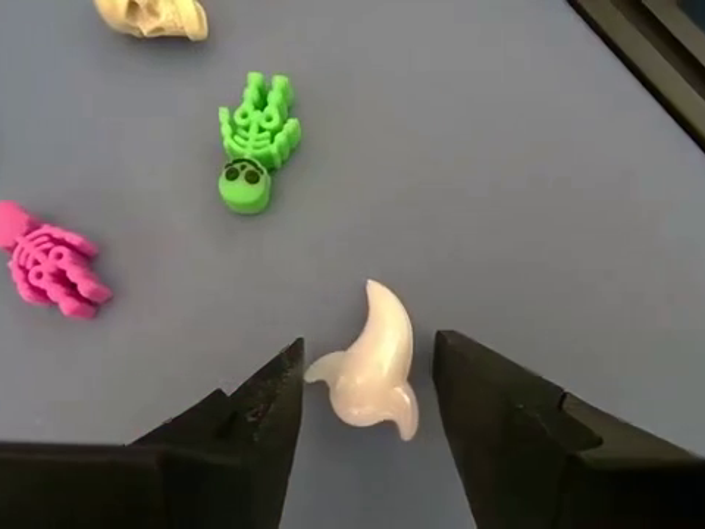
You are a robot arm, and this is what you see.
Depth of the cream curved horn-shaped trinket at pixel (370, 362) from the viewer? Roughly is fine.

10 centimetres from the camera.

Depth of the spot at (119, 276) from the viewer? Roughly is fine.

11 centimetres from the camera.

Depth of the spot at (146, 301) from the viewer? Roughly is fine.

11 centimetres from the camera.

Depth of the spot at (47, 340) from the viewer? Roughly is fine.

11 centimetres from the camera.

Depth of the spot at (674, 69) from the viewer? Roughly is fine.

12 centimetres from the camera.

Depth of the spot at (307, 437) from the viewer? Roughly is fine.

11 centimetres from the camera.

